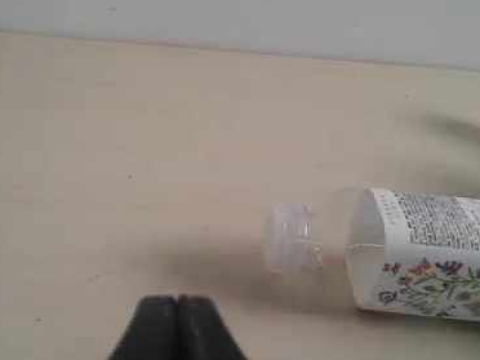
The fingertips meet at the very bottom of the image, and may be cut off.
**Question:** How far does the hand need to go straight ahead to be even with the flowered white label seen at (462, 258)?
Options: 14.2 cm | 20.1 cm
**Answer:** 20.1 cm

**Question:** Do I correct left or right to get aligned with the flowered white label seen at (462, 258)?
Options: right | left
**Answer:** right

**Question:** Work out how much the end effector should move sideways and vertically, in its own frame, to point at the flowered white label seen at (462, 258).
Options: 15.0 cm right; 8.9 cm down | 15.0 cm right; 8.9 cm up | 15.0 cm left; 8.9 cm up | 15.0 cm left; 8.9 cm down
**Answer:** 15.0 cm right; 8.9 cm down

